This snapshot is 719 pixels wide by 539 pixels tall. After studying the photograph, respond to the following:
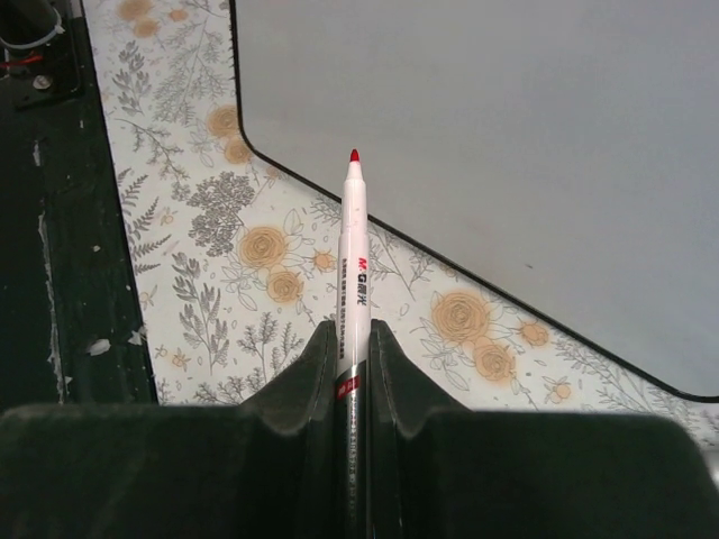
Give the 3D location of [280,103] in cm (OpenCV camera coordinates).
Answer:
(-6.1, -13.1, 33.8)

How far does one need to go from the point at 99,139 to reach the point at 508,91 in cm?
38.9

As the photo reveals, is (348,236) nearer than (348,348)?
No

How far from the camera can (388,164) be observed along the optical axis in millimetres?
319

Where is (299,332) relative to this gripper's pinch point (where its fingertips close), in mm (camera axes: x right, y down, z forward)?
(-45, 26, 192)

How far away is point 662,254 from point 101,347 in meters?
0.394

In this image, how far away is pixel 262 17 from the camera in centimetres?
28.9

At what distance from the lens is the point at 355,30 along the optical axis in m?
0.261

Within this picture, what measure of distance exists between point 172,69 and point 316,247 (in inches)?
10.53

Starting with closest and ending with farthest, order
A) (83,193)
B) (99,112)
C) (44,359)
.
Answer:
(44,359), (83,193), (99,112)

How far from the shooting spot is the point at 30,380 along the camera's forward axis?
1.096 feet

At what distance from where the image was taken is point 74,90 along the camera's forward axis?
17.71 inches

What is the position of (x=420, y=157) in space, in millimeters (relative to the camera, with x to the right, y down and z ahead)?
(41, -79, 299)

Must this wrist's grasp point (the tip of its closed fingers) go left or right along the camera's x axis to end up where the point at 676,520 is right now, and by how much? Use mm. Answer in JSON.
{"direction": "right", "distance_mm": 22}

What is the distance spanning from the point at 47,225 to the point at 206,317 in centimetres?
18.1

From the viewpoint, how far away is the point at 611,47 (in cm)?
20.2

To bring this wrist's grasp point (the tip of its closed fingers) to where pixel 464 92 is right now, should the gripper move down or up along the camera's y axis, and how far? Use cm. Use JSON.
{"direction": "up", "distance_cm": 12.3}

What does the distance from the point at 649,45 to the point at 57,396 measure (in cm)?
42.6

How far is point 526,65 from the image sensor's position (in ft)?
0.735

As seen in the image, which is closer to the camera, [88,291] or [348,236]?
[348,236]

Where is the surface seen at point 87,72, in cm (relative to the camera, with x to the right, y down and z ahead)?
(-29.3, -21.7, 46.8)

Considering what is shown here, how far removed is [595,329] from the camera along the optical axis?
31.5 cm

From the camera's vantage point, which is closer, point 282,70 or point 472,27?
point 472,27

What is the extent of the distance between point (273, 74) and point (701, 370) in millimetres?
357

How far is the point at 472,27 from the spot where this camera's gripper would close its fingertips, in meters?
0.175

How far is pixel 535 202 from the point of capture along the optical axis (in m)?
0.272

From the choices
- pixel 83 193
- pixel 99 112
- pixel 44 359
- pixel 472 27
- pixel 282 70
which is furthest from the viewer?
pixel 99 112
